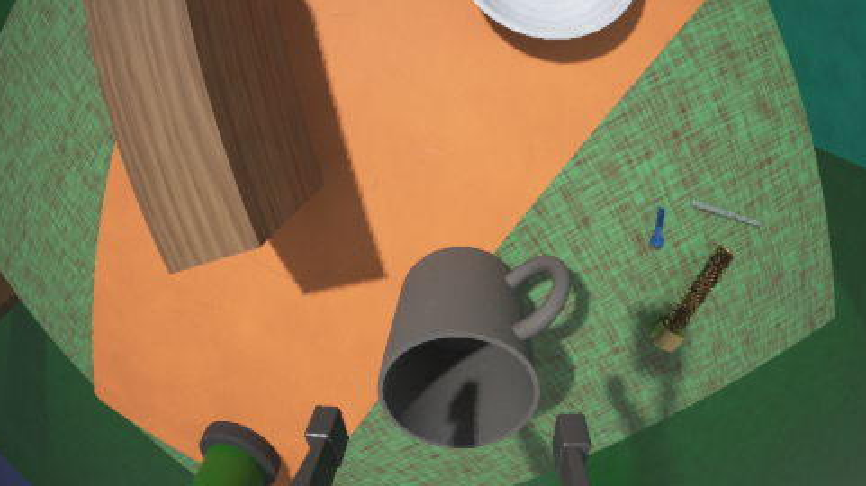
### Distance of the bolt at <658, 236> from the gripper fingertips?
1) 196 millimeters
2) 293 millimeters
1

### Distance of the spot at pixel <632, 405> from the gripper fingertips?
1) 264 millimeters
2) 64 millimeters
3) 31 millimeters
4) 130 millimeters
1

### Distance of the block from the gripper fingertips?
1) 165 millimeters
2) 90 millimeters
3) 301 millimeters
1

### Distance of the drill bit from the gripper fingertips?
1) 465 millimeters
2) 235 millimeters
2

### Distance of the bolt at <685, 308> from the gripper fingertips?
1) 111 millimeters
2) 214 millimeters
2

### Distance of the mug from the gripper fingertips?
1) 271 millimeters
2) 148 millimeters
2

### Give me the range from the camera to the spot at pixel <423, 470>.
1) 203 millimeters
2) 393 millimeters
2

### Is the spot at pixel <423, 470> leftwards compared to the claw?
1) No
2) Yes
2

